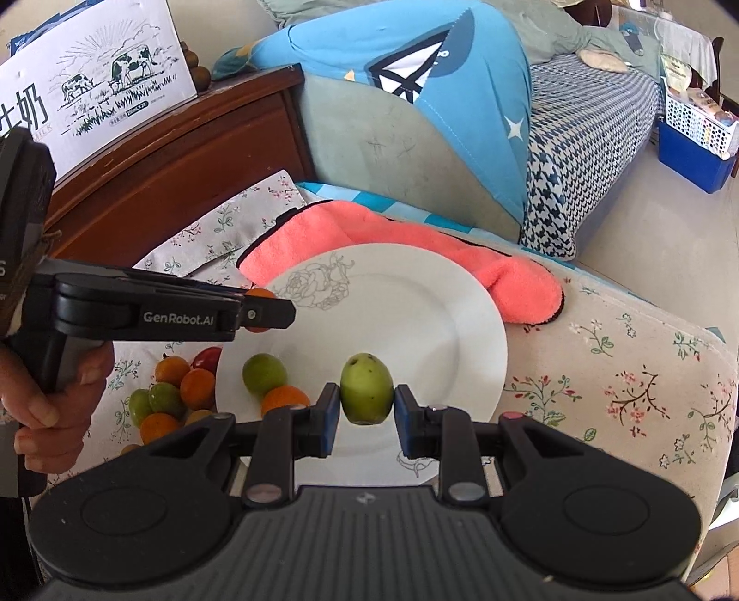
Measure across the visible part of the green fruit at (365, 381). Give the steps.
Real size ≈ 3.1 cm
Endpoints: (364, 352), (368, 425)
Apparent size = √((368 − 364)² + (425 − 352)²) = 73 px
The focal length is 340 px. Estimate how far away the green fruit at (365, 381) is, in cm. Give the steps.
Distance = focal length × real size ÷ apparent size = 340 × 3.1 ÷ 73 = 14.4 cm
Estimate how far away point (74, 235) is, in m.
0.285
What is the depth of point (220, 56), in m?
0.559
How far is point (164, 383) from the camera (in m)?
0.222
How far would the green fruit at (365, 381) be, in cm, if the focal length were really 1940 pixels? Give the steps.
Distance = focal length × real size ÷ apparent size = 1940 × 3.1 ÷ 73 = 82.4 cm
